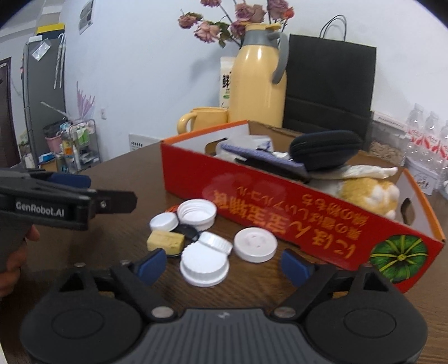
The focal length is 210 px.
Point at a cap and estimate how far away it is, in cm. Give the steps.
Pixel: (254, 244)
Edges: (234, 238), (275, 251)
Size in pixels = √((275 − 234)² + (251 − 238)²) = 43 px
True size ≈ 4.1 cm
Depth = focal length × true size / size in pixels = 210 × 4.1 / 43 = 20.0 cm
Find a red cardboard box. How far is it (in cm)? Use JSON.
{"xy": [333, 230], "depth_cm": 16.1}
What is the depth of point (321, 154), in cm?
17.7
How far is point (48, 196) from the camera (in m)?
0.086
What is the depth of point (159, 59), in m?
0.814
